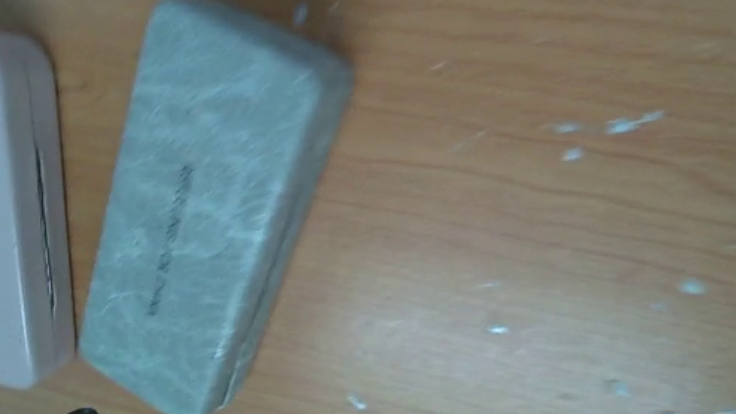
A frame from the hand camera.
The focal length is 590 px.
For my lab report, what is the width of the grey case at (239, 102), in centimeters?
7.0 cm.
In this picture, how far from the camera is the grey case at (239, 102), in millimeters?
187 mm.
